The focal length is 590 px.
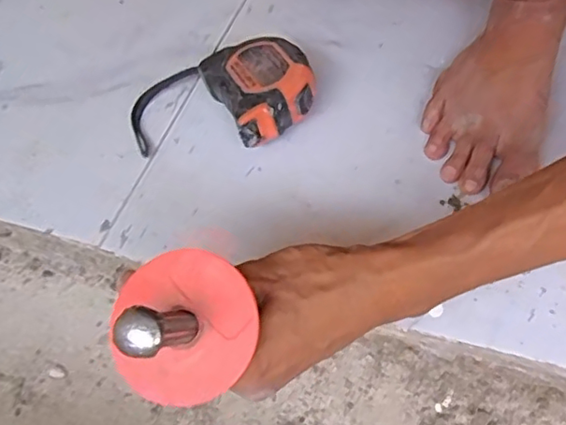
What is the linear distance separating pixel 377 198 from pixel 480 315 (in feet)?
0.414

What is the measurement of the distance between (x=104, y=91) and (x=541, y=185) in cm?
43.4

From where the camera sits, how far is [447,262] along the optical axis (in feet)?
0.986

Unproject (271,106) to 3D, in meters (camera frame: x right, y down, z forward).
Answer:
(-0.007, -0.085, 0.472)

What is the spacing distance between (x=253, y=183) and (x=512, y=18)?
24.9cm

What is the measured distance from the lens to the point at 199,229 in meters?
0.481

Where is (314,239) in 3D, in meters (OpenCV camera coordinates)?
(0.026, 0.021, 0.460)

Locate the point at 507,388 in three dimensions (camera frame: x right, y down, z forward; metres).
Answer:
(0.167, 0.131, 0.417)

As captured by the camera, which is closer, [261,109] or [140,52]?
[261,109]

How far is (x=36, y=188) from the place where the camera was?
1.741 feet

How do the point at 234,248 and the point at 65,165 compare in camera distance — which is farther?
the point at 65,165

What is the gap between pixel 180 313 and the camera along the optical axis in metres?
0.306

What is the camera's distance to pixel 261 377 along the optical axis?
313 millimetres

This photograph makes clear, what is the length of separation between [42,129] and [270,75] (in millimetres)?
224

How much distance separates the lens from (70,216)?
1.666 feet

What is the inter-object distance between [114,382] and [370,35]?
0.378 m

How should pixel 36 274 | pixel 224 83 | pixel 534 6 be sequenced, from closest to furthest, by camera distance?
pixel 534 6 → pixel 224 83 → pixel 36 274

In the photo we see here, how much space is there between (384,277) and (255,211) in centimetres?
18.9

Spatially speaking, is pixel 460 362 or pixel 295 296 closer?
pixel 295 296

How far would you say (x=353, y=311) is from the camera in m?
0.318

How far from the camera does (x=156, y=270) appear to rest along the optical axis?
319mm

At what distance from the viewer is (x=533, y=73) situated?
437mm

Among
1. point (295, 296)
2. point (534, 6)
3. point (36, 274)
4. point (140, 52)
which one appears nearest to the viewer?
point (295, 296)
